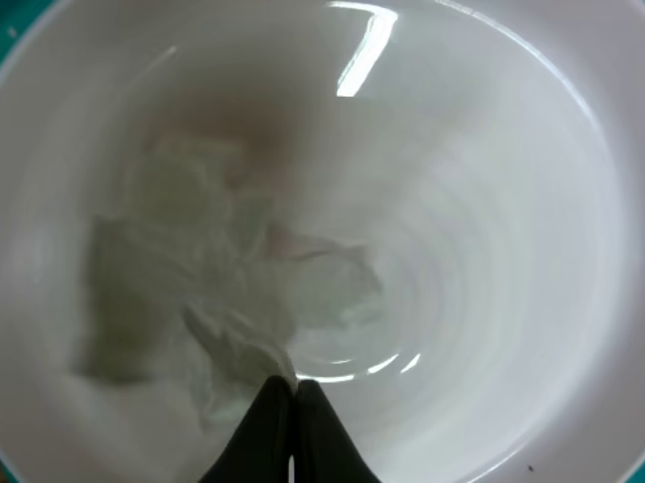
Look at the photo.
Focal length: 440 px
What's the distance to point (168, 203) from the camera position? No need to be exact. The depth is 11 cm.
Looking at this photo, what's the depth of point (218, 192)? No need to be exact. 11 cm.
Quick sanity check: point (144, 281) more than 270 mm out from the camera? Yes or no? no
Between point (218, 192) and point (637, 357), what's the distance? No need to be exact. The distance is about 12 cm.
